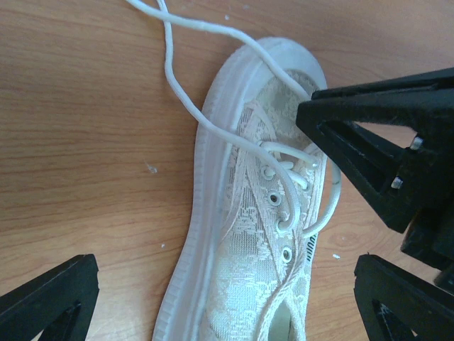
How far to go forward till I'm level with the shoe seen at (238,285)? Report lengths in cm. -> Around 2.8 cm.
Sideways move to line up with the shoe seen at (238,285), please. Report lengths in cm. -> Right by 0.6 cm.
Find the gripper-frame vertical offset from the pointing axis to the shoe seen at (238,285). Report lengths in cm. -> Down by 3.6 cm.
